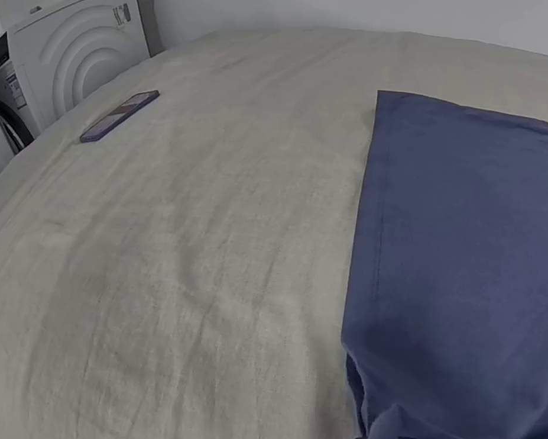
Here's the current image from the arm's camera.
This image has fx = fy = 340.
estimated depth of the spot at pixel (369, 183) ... 0.287 m.
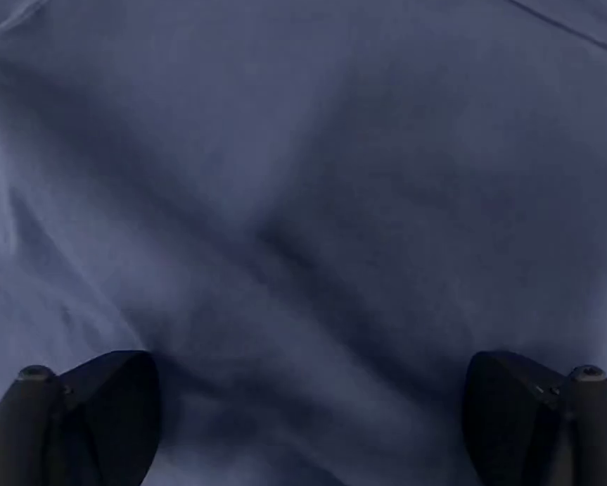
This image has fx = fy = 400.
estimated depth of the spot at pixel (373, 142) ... 0.127 m.
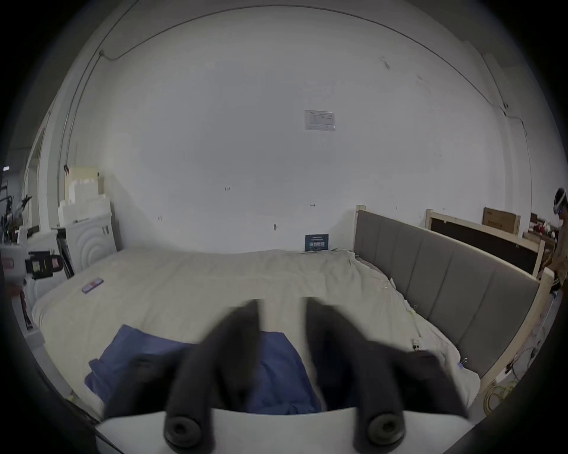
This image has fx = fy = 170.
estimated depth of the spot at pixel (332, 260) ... 1.000 m.
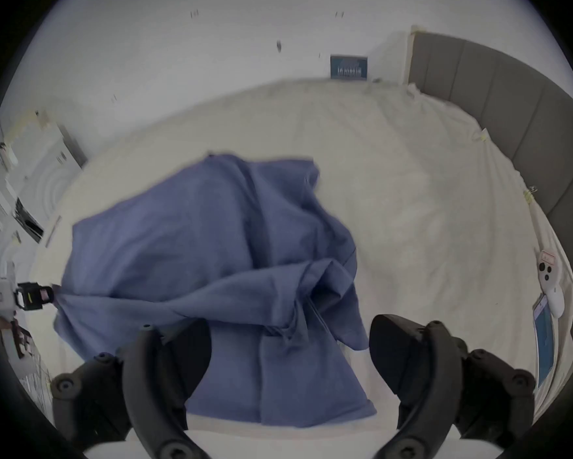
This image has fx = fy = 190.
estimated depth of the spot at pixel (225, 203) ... 0.244 m.
